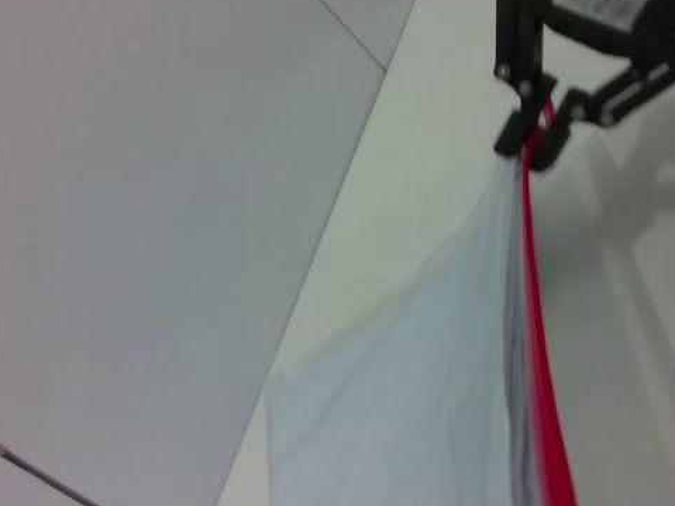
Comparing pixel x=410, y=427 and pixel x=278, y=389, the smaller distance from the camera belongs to pixel x=410, y=427.
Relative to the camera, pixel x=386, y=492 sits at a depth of 35.2 centimetres.
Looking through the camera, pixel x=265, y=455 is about 43.5 centimetres away.
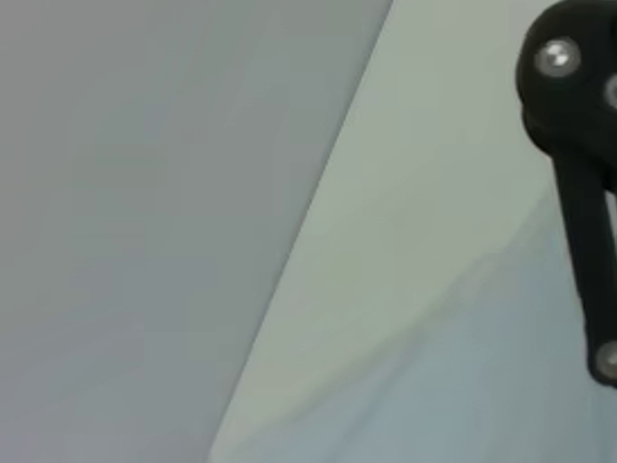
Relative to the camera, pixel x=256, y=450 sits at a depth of 45.8 centimetres.
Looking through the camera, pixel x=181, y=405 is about 47.8 centimetres away.
